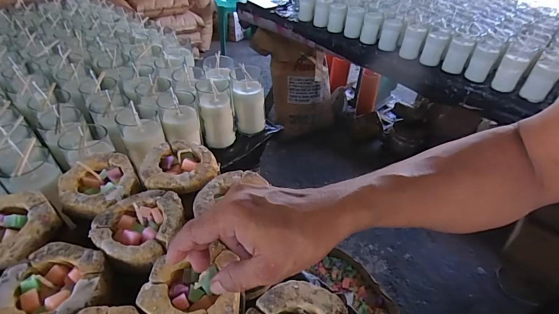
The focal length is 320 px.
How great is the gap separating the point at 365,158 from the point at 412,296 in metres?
0.703

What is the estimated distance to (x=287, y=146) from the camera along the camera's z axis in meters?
1.668

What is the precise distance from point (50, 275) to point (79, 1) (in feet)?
3.011

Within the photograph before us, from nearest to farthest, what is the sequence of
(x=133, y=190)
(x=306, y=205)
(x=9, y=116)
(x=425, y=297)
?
(x=306, y=205), (x=133, y=190), (x=9, y=116), (x=425, y=297)

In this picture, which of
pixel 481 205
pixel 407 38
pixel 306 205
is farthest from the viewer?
pixel 407 38

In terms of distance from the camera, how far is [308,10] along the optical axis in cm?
127.4

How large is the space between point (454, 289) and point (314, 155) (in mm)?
841

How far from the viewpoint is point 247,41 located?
2.644 m

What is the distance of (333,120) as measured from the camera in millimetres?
1809

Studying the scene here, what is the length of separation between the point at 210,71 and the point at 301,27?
0.749 m

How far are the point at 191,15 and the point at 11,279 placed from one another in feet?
7.060

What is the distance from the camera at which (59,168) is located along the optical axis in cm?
47.5

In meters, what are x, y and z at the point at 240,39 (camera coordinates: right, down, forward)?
(-0.325, -0.981, 2.660)

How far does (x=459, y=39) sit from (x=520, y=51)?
0.163 metres

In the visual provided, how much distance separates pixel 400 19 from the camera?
1.098 metres

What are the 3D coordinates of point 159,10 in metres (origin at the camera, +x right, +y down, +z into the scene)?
(-0.747, -0.917, 1.989)

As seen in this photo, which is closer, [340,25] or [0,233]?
[0,233]

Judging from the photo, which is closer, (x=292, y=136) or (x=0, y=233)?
(x=0, y=233)

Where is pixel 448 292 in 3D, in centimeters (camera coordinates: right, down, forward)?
(61.4, 49.1, 115.5)

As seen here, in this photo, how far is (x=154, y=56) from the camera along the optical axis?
2.382 ft

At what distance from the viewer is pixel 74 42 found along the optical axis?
0.731 m

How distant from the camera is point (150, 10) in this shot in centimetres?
195.7

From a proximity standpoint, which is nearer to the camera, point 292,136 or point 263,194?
point 263,194
